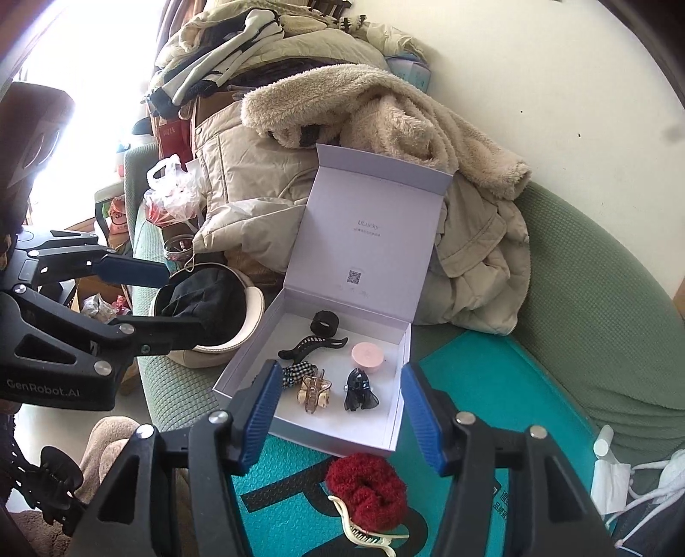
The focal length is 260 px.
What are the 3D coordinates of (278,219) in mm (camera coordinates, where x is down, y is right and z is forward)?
(-118, -105, 406)

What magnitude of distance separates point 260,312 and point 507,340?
515 millimetres

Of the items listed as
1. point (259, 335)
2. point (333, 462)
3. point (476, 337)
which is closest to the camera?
point (333, 462)

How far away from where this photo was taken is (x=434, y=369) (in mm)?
421

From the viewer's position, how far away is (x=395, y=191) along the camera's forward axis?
42.1 cm

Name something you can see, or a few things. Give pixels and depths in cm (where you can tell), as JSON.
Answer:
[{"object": "red scrunchie", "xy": [366, 486], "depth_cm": 22.5}, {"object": "cream clip", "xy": [368, 536]}]

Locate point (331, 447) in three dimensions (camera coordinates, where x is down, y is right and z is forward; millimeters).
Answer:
(183, -14, 271)

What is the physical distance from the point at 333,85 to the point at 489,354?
58.0 centimetres

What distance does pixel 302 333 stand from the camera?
43.6 cm

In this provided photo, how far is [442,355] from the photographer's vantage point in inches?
17.60

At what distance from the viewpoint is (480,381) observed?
1.343ft

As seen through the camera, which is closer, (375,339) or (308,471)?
(308,471)

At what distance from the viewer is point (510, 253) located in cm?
49.5

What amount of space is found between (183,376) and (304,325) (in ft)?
0.734

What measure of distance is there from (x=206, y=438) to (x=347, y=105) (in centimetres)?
47.6

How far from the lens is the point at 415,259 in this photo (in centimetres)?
41.8

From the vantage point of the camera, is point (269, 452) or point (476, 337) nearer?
point (269, 452)

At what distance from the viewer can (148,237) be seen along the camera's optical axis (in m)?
0.594
